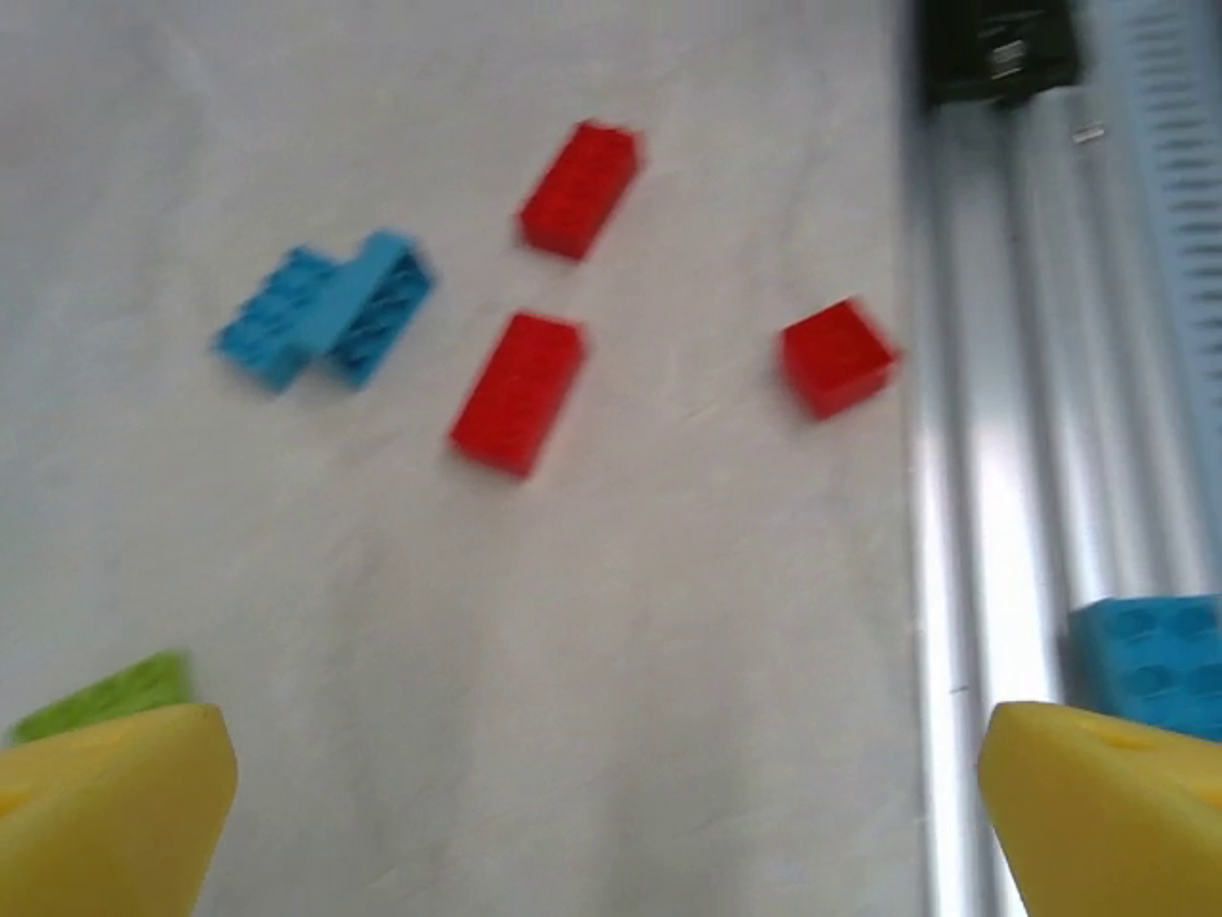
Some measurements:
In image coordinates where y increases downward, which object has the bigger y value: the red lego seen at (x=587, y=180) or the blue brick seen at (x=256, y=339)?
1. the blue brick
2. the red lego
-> 1
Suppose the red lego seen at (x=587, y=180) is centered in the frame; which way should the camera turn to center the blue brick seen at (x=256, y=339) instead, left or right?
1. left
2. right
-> 1
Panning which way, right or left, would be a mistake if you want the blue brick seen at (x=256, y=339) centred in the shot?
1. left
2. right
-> 2
